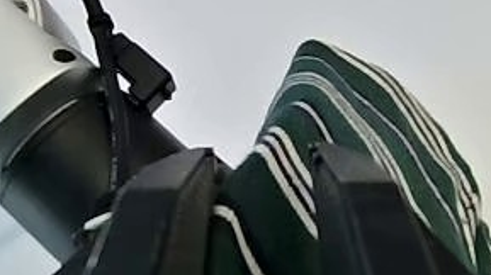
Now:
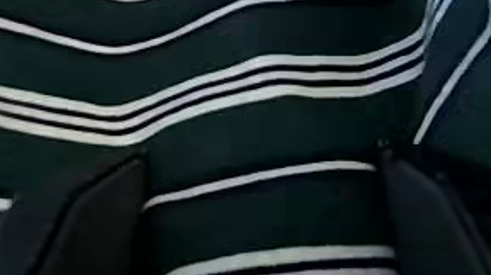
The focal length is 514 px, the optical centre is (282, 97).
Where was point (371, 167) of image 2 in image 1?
moved
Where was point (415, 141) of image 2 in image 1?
moved
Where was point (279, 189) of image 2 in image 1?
moved
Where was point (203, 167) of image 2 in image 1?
moved
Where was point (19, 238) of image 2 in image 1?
on the gripper
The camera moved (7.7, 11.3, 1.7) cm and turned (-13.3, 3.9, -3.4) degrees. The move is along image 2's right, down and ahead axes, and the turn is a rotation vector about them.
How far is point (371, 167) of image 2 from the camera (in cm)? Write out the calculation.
Match in image 1: it moved, so can't triangulate
Estimated depth ~ 9.8 cm
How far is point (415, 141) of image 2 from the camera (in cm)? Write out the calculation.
Match in image 1: it moved, so can't triangulate
Estimated depth ~ 9.6 cm
